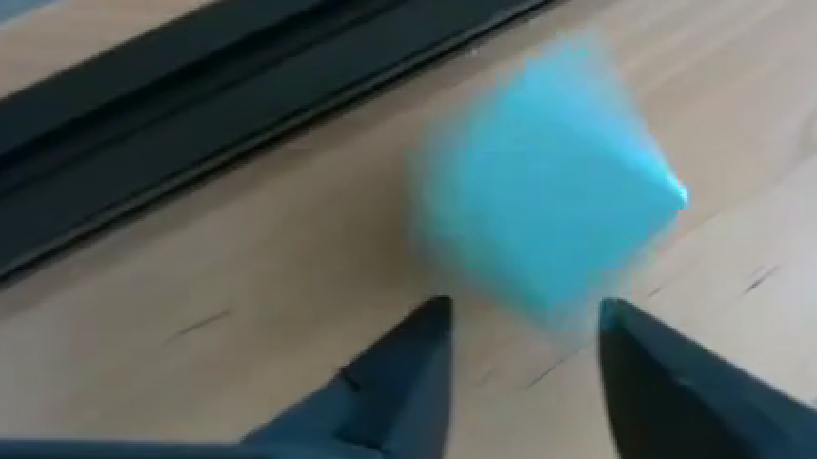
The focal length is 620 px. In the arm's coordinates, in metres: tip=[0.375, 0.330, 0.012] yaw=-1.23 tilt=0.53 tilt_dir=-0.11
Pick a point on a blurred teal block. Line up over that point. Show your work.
Blurred teal block: at (551, 200)
Spot straight below the gripper: (516, 331)
Gap right in the image ≈ -0.001 m
Gap up in the image ≈ 0.021 m
Image right, in the arm's axes = (cos(yaw), sin(yaw)) = (cos(-1.23), sin(-1.23)) = (0.334, -0.942)
Image up, in the arm's axes = (-sin(yaw), cos(yaw)) = (0.942, 0.334)
Move = gap right * image right + gap up * image up = -0.001 * (0.334, -0.942) + 0.021 * (0.942, 0.334) = (0.019, 0.008) m
New position = tip + move = (0.375, 0.330) + (0.019, 0.008) = (0.394, 0.338) m
Length of the move = sqrt(0.019^2 + 0.008^2) = 0.021 m
Lined up before the move (within 0.02 m)? 0.021 >= 0.02, so no
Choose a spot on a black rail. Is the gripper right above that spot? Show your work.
Black rail: at (237, 84)
Spot straight below the gripper: (516, 331)
Gap right in the image ≈ -0.049 m
Gap up in the image ≈ 0.038 m
Image right, in the arm's axes = (cos(yaw), sin(yaw)) = (cos(-1.23), sin(-1.23)) = (0.334, -0.942)
Image up, in the arm's axes = (-sin(yaw), cos(yaw)) = (0.942, 0.334)
Move = gap right * image right + gap up * image up = -0.049 * (0.334, -0.942) + 0.038 * (0.942, 0.334) = (0.019, 0.059) m
New position = tip + move = (0.375, 0.330) + (0.019, 0.059) = (0.394, 0.389) m
Length of the move = sqrt(0.019^2 + 0.059^2) = 0.062 m
Lined up (within 0.02 m)? 0.062 >= 0.02, so no
